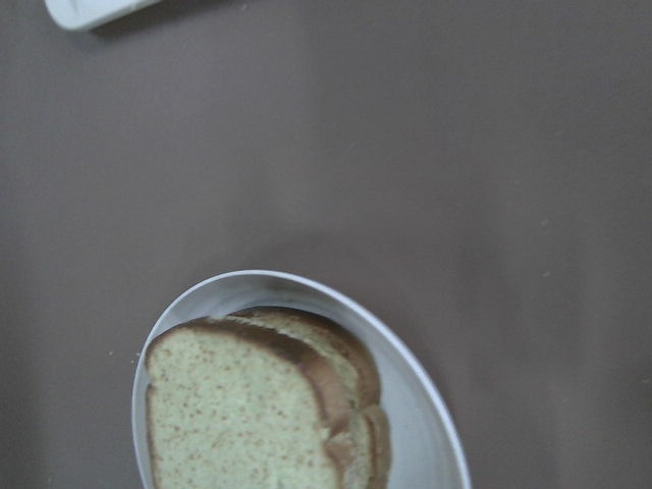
Is the surface at (259, 63) more remote from the camera than the surface at (279, 425)? Answer yes or no.
Answer: Yes.
Depth reading at the surface at (452, 54)? Round it. Answer in a sentence.
Answer: Looking through the camera, the surface at (452, 54) is about 0.20 m away.
If I'm looking through this camera, how far away is the surface at (304, 182)? Round it. Answer in a sentence.
Answer: The surface at (304, 182) appears at a camera distance of 0.24 m.
Could you estimate how far the surface at (509, 284) is from the camera? Round it. Answer in a sentence.
Answer: The range from the camera to the surface at (509, 284) is 0.20 m.
Compute the depth of the surface at (216, 136) in camera coordinates. Round it. Answer in a sentence.
Answer: In camera coordinates, the surface at (216, 136) has a depth of 0.26 m.
how far between the surface at (478, 99) and the surface at (279, 425)
Round it. Answer in a sentence.
Answer: The real-world distance between the surface at (478, 99) and the surface at (279, 425) is approximately 0.16 m.
how far the surface at (509, 284) from the surface at (304, 182)
Round it. Answer in a sentence.
Answer: The distance from the surface at (509, 284) to the surface at (304, 182) is 0.11 m.
Give me the range from the camera to the surface at (478, 99). Round it. Answer in a sentence.
Answer: The camera sees the surface at (478, 99) at a depth of 0.20 m.
